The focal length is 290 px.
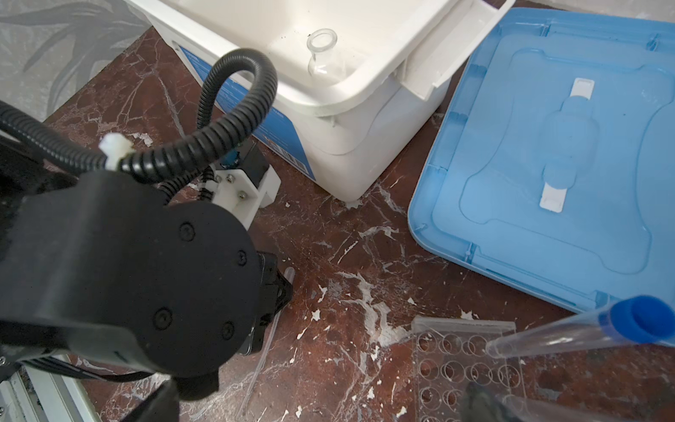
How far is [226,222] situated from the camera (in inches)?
4.44

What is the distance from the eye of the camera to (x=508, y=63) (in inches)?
15.09

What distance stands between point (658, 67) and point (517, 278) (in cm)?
28.5

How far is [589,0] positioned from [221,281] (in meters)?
0.573

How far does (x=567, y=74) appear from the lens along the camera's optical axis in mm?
366

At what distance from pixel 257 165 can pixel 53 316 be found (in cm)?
18.4

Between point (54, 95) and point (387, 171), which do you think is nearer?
point (387, 171)

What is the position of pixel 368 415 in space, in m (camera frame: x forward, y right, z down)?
(0.246, 0.026, 0.169)

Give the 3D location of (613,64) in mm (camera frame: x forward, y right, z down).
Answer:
(363, 310, -153)

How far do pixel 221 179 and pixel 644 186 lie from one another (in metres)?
0.387

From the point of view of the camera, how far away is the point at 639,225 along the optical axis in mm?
283

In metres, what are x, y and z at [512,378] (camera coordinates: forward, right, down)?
(0.246, 0.146, 0.132)

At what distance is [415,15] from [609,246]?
10.19 inches

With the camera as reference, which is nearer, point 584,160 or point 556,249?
point 556,249

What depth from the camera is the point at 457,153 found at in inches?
13.33

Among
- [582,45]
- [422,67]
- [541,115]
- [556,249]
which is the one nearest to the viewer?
[422,67]

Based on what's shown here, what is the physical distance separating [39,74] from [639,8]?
0.925 metres

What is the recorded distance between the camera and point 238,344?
11.0 centimetres

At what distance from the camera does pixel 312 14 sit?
450 millimetres

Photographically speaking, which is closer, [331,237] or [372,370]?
[372,370]

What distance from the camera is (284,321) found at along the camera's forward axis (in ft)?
0.945

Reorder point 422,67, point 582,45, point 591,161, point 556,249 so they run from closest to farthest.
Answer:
point 422,67 → point 556,249 → point 591,161 → point 582,45

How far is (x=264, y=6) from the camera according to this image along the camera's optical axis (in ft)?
1.405
